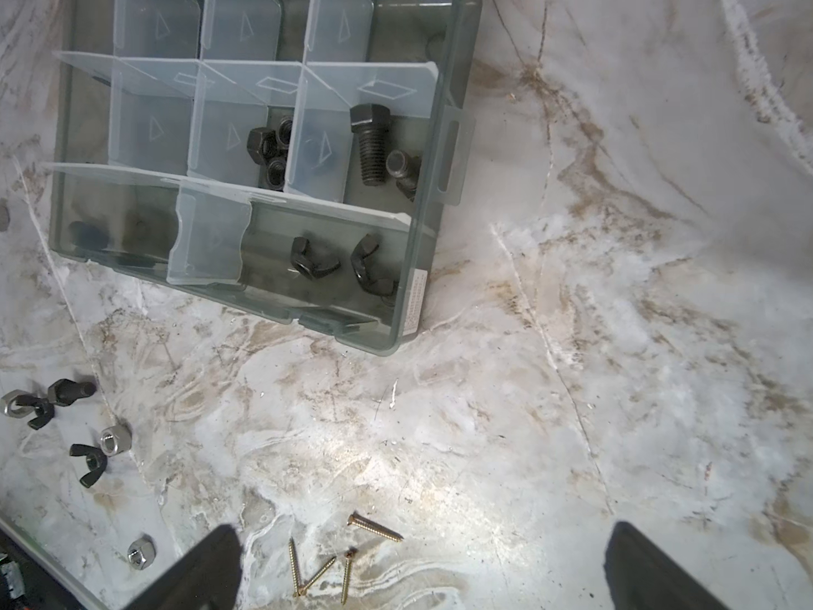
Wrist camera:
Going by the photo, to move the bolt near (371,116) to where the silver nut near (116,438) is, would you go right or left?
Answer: left
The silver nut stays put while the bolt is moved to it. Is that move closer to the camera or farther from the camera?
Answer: farther
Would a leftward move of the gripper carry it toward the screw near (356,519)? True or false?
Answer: true
